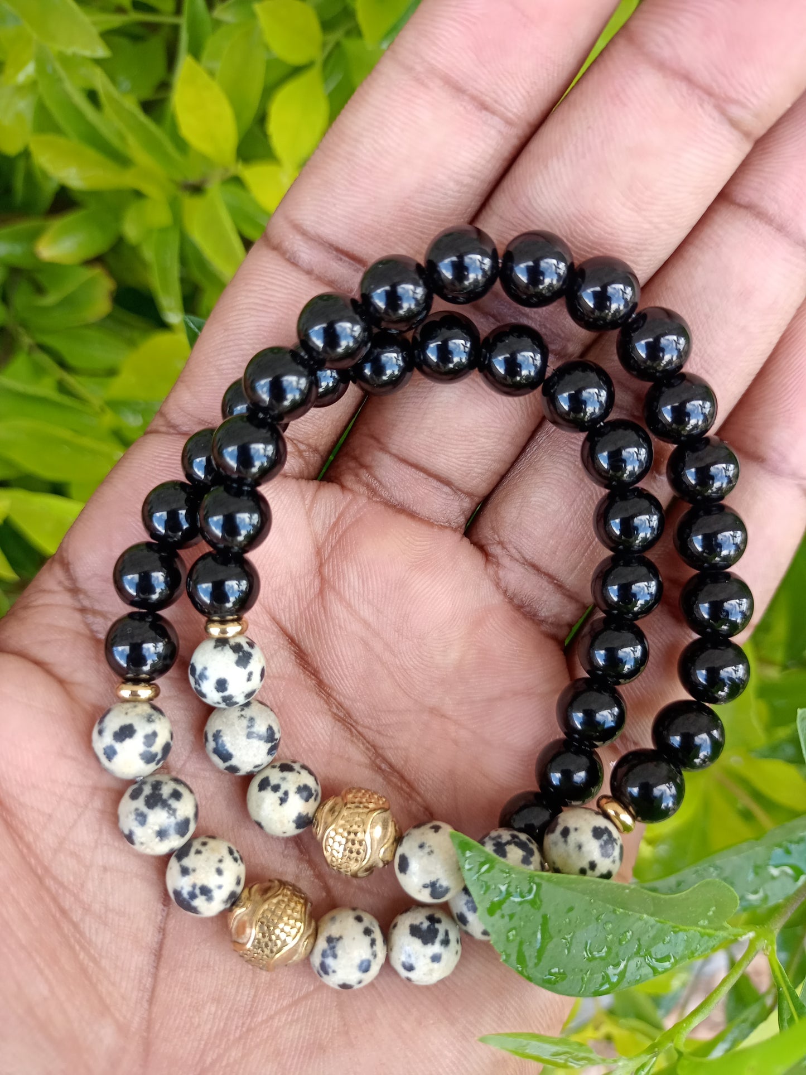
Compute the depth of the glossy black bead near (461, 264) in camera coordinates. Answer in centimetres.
14 centimetres

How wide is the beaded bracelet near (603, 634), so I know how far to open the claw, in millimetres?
67 millimetres

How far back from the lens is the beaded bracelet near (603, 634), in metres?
0.14 metres

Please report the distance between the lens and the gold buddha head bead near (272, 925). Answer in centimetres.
13 centimetres

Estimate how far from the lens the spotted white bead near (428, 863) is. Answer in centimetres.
13 centimetres

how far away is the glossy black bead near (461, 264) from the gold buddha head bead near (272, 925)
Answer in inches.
3 inches

